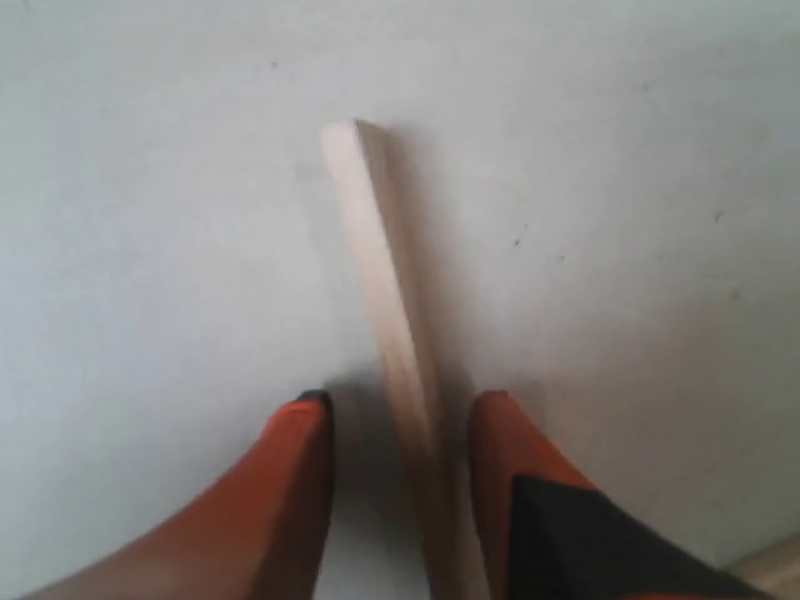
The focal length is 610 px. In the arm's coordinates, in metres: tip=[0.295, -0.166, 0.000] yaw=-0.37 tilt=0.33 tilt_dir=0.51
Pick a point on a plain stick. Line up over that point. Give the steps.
Plain stick: at (374, 275)
Spot straight below the gripper: (406, 436)
Offset right in the picture ≈ -0.007 m
Offset up in the picture ≈ 0.032 m
Picture right, in the arm's axes = (cos(yaw), sin(yaw)) = (cos(-0.37), sin(-0.37)) = (0.932, -0.362)
Picture up, in the arm's axes = (-sin(yaw), cos(yaw)) = (0.362, 0.932)
Move = offset right × picture right + offset up × picture up = -0.007 × (0.932, -0.362) + 0.032 × (0.362, 0.932) = (0.005, 0.032) m
New position = tip + move = (0.295, -0.166) + (0.005, 0.032) = (0.300, -0.134) m
Length of the move = √(0.005² + 0.032²) = 0.032 m
Lined up already (within 0.02 m)? 0.032 ≥ 0.02, so no
